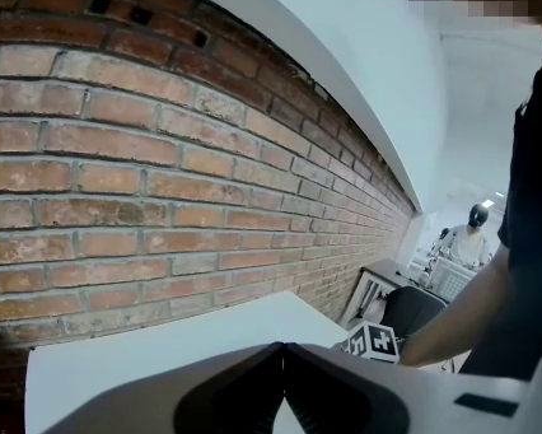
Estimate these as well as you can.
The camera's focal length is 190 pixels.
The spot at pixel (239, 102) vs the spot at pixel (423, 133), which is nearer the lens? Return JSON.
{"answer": "spot at pixel (239, 102)"}
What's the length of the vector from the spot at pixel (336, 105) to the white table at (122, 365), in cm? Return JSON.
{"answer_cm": 91.4}
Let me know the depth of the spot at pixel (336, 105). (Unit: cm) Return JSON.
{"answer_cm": 60.9}
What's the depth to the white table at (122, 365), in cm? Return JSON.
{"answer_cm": 25.1}
